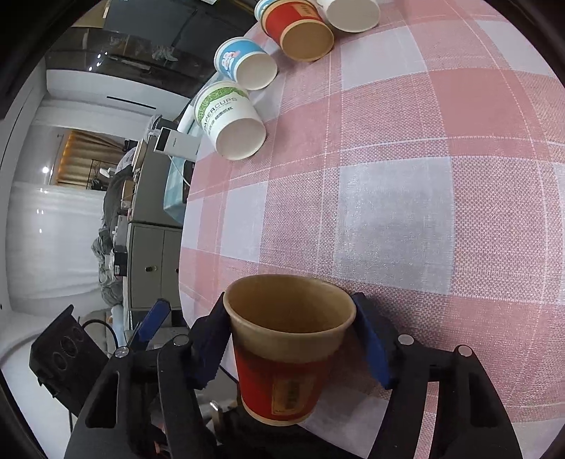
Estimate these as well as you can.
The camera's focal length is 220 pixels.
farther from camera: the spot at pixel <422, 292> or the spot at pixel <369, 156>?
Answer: The spot at pixel <369, 156>, it's more distant.
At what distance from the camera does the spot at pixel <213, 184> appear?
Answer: Its depth is about 10.9 in.
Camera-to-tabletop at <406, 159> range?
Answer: It's about 4.3 in away.
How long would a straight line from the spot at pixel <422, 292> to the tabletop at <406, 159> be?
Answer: About 3.1 in.
